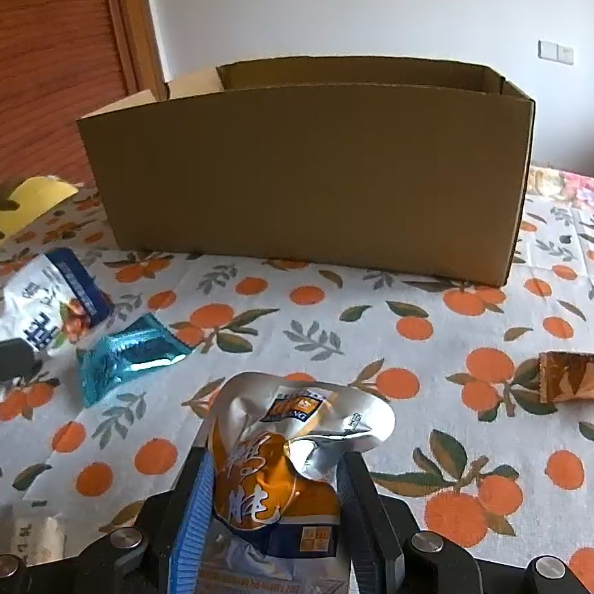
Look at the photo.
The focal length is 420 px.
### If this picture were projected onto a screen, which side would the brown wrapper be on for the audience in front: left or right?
right

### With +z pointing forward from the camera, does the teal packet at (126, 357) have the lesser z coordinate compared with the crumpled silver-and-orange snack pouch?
no

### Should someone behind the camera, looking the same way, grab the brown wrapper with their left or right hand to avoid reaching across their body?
right

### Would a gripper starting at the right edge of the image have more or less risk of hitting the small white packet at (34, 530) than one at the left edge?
less

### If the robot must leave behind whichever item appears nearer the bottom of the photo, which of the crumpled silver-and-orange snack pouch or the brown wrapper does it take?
the brown wrapper

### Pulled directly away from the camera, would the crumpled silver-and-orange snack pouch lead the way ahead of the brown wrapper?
no

